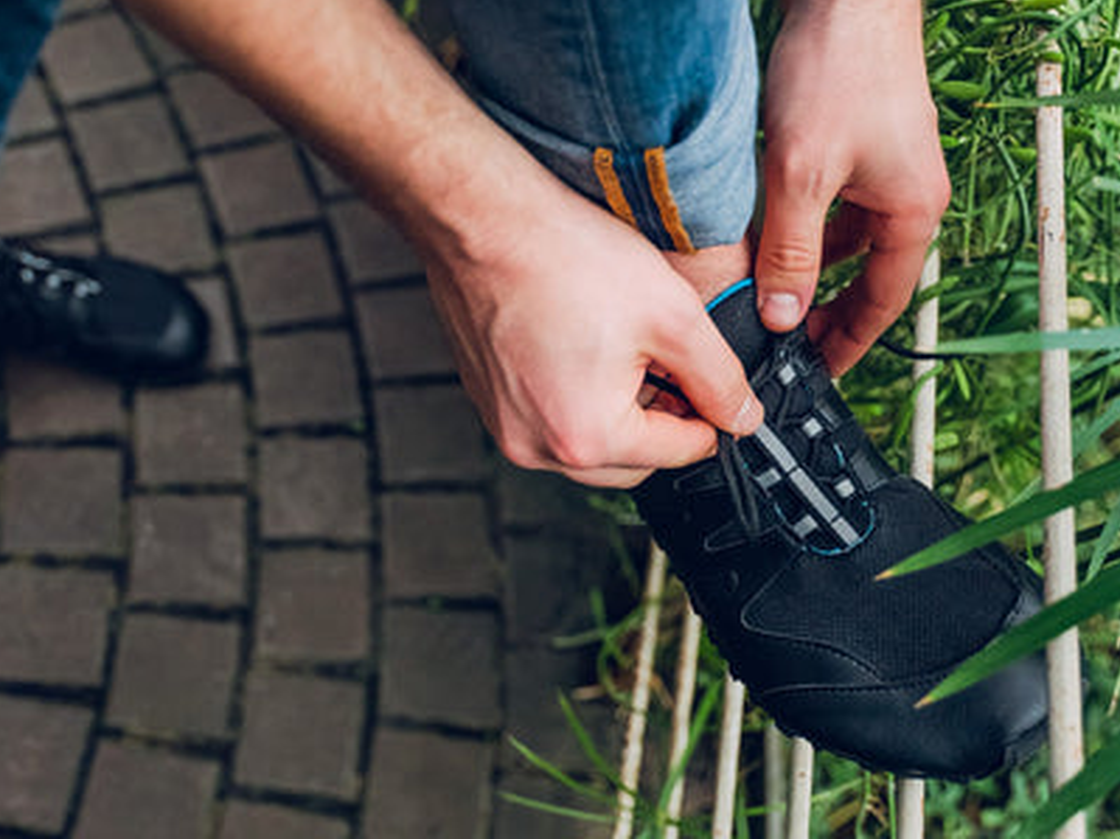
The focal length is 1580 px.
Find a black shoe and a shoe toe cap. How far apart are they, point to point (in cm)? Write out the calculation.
Black shoe: at (821, 579), depth: about 75.5 cm
Shoe toe cap: at (927, 728), depth: about 72.1 cm
Difference in the image plane: about 7.6 cm
Depth difference = 75.5 - 72.1 = 3.4 cm
Total distance = sqrt(difference in the image plane^2 + depth difference^2) = sqrt(7.6^2 + 3.4^2) = 8.3 cm
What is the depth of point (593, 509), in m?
1.07
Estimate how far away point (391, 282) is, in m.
1.13
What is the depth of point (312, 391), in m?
1.10
